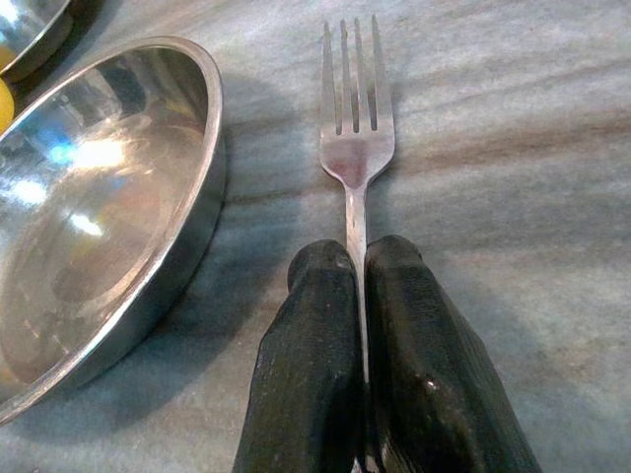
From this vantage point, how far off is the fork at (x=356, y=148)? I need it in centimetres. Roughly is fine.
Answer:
approx. 12cm
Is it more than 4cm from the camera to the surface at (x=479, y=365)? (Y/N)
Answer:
Y
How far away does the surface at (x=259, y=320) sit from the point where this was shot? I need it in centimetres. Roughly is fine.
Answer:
approx. 11cm
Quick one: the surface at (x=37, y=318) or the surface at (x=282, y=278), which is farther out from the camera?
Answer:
the surface at (x=37, y=318)
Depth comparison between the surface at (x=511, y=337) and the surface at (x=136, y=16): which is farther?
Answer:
the surface at (x=136, y=16)
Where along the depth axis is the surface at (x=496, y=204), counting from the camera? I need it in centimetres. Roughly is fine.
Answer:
approx. 10cm
